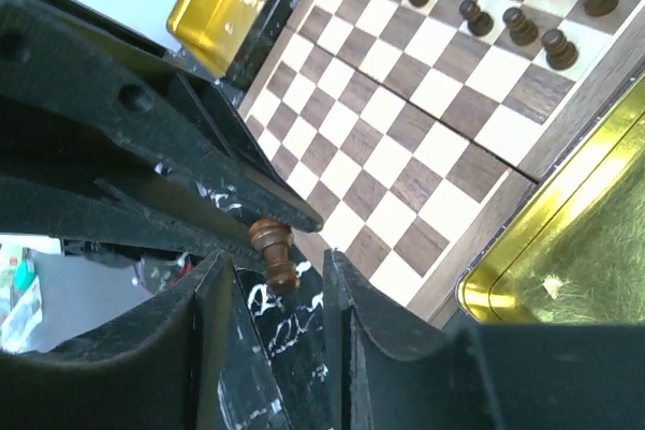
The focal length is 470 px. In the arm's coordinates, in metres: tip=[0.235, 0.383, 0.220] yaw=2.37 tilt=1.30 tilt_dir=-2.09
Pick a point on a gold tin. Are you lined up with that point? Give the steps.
Gold tin: at (625, 246)
Spot straight below the gripper: (470, 300)
Gap right in the picture ≈ 0.072 m
Gap up in the picture ≈ 0.026 m
Picture right, in the arm's axes = (cos(yaw), sin(yaw)) = (cos(2.37), sin(2.37)) = (-0.717, 0.697)
Picture up, in the arm's axes = (-sin(yaw), cos(yaw)) = (-0.697, -0.717)
Move = gap right · picture right + gap up · picture up = 0.072 · (-0.717, 0.697) + 0.026 · (-0.697, -0.717) = (-0.070, 0.032) m
New position = tip + move = (0.235, 0.383) + (-0.070, 0.032) = (0.165, 0.415) m
Length of the move = √((-0.070)² + 0.032²) = 0.077 m
Lined up (within 0.02 m)? 0.077 ≥ 0.02, so no
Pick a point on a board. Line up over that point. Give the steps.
Board: at (407, 112)
Spot straight below the gripper: (470, 300)
Gap right in the picture ≈ -0.036 m
Gap up in the picture ≈ 0.140 m
Picture right, in the arm's axes = (cos(yaw), sin(yaw)) = (cos(2.37), sin(2.37)) = (-0.717, 0.697)
Picture up, in the arm's axes = (-sin(yaw), cos(yaw)) = (-0.697, -0.717)
Move = gap right · picture right + gap up · picture up = -0.036 · (-0.717, 0.697) + 0.140 · (-0.697, -0.717) = (-0.072, -0.125) m
New position = tip + move = (0.235, 0.383) + (-0.072, -0.125) = (0.163, 0.258) m
Length of the move = √((-0.072)² + (-0.125)²) = 0.144 m
Lined up to begin with (within 0.02 m)? 0.144 ≥ 0.02, so no
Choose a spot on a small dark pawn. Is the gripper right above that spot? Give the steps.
Small dark pawn: at (480, 23)
Spot straight below the gripper: (470, 300)
Gap right in the picture ≈ 0.028 m
Gap up in the picture ≈ 0.178 m
Picture right, in the arm's axes = (cos(yaw), sin(yaw)) = (cos(2.37), sin(2.37)) = (-0.717, 0.697)
Picture up, in the arm's axes = (-sin(yaw), cos(yaw)) = (-0.697, -0.717)
Move = gap right · picture right + gap up · picture up = 0.028 · (-0.717, 0.697) + 0.178 · (-0.697, -0.717) = (-0.144, -0.108) m
New position = tip + move = (0.235, 0.383) + (-0.144, -0.108) = (0.091, 0.275) m
Length of the move = √((-0.144)² + (-0.108)²) = 0.180 m
Lined up (within 0.02 m)? 0.180 ≥ 0.02, so no
